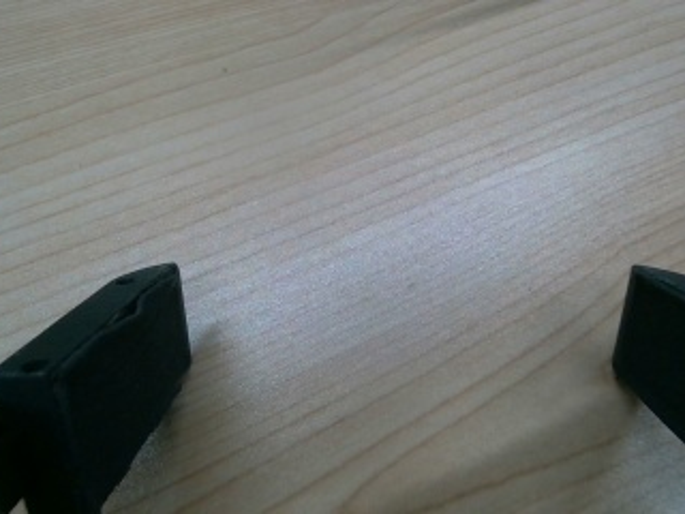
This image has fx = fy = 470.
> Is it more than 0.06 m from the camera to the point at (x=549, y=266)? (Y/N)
Y.
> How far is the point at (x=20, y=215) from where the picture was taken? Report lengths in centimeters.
11.8 cm.
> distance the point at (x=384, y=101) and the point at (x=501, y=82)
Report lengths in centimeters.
3.6 cm.
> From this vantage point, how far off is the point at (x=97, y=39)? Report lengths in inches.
5.7 in.
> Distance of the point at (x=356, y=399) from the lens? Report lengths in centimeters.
9.6 cm.
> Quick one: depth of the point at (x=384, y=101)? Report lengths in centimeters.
13.2 cm.
